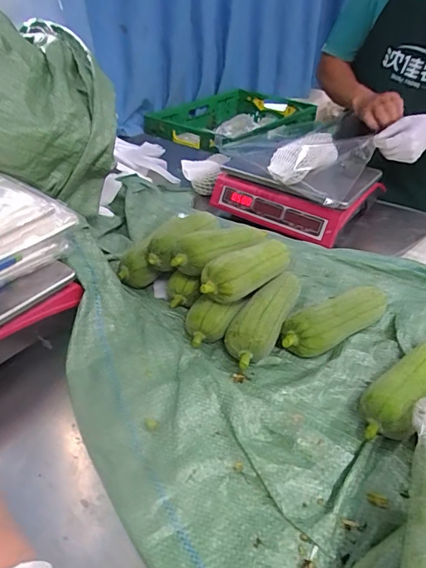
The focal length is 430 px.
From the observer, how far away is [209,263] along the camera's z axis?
23.48 inches

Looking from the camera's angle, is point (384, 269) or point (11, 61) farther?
point (384, 269)

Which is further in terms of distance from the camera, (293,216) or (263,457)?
(293,216)

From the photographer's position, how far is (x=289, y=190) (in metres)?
0.87

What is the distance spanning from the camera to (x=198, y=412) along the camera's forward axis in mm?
514

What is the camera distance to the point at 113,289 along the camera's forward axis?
2.155 ft

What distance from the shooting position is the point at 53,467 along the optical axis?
0.47 meters

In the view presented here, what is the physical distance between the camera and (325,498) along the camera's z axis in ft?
1.48

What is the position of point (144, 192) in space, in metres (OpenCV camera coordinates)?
(-0.149, -0.200, 0.935)

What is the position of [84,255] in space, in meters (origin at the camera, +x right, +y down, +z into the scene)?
(-0.194, -0.043, 0.646)

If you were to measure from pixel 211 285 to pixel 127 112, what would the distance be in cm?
103.1

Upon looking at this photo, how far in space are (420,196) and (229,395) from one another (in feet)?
3.25

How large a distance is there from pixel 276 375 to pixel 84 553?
0.30m

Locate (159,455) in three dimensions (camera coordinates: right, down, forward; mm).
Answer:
(-60, 192, 478)

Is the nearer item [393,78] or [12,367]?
[12,367]

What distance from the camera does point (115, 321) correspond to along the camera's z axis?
0.63 meters

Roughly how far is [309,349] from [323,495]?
0.19 metres

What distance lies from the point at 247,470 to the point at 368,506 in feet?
0.42

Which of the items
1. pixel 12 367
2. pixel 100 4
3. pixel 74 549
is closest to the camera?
pixel 74 549

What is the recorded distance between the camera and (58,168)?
2.162 ft

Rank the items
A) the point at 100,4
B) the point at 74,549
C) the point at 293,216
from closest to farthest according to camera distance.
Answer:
the point at 74,549
the point at 293,216
the point at 100,4

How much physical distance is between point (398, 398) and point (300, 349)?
0.485 ft

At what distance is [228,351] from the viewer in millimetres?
602
